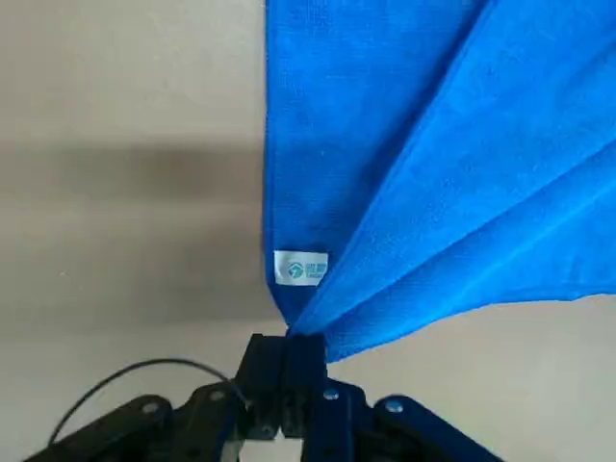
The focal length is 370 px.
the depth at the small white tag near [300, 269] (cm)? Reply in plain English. Seen from the camera, the small white tag near [300, 269] lies at a depth of 23.5 cm.
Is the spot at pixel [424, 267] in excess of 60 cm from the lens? No
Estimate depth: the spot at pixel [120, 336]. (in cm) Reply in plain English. From the lens, the spot at pixel [120, 336] is about 24.0 cm away.
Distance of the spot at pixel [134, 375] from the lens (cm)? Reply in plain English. The distance from the camera to the spot at pixel [134, 375] comes out to 25.3 cm.
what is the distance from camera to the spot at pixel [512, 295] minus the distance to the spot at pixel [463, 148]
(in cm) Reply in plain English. Behind the spot at pixel [463, 148], at a greater camera distance, sits the spot at pixel [512, 295], by 4.8 cm.
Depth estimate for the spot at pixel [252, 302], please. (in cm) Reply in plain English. The depth of the spot at pixel [252, 302] is 24.6 cm.
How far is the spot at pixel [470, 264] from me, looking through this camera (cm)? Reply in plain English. Seen from the camera, the spot at pixel [470, 264] lies at a depth of 24.0 cm.
